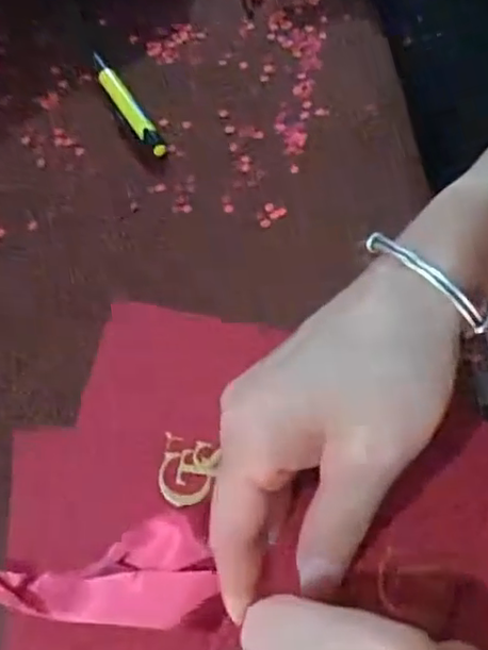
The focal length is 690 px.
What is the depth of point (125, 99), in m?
0.40
